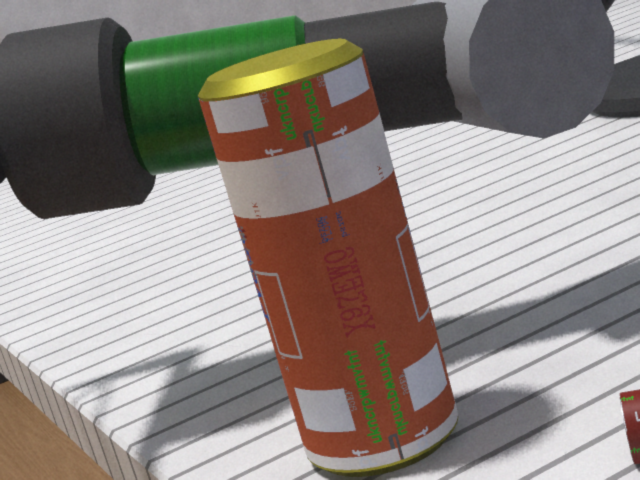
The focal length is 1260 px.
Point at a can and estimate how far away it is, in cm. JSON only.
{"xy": [331, 256], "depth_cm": 37.9}
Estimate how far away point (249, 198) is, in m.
0.38
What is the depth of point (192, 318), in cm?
61.5
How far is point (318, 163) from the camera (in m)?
0.37
